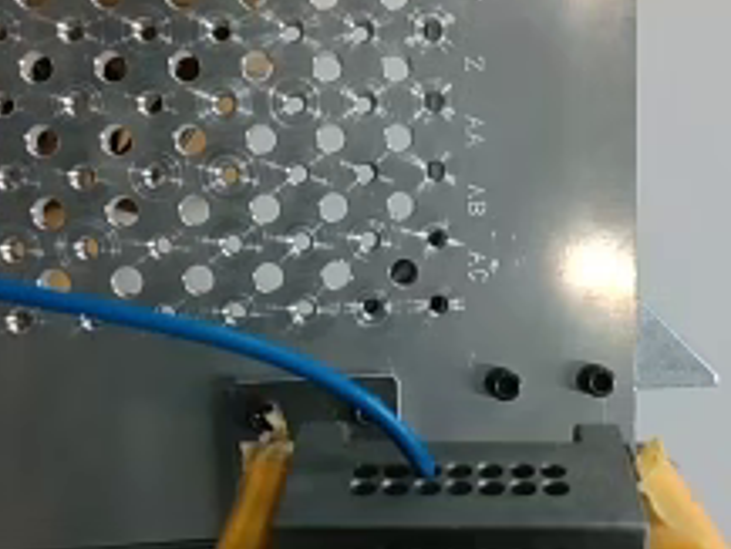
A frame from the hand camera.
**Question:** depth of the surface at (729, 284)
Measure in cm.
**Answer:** I'd estimate 33.2 cm.

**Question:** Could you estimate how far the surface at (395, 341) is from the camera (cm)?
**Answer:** Its depth is about 30.4 cm.

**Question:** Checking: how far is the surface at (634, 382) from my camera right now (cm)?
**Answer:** Looks like 30.9 cm.

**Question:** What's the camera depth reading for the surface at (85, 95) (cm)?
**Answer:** About 29.5 cm from the camera.

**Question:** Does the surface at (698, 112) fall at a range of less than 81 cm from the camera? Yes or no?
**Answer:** Yes

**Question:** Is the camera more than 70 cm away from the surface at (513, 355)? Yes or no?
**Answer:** No

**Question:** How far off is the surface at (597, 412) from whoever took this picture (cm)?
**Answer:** Roughly 31.0 cm.

